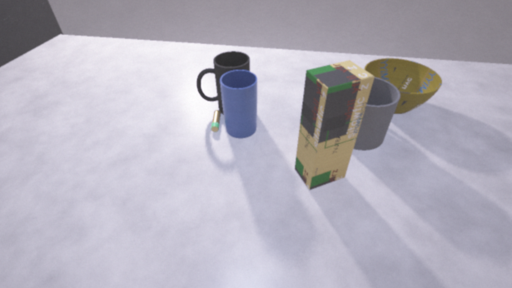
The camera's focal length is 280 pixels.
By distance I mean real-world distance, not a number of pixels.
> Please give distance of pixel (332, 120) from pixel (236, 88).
16 cm
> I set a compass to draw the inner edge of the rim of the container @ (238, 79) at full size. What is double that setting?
6 cm
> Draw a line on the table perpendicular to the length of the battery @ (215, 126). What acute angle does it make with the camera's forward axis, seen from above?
89 degrees
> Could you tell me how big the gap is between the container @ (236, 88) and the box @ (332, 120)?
10 cm
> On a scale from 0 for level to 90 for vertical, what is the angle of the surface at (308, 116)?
90 degrees
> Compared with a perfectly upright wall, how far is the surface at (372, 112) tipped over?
0 degrees
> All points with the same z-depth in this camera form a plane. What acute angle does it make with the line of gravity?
44 degrees
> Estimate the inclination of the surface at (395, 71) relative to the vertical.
21 degrees
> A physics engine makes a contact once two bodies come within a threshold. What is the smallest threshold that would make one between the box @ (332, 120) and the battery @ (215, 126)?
16 cm
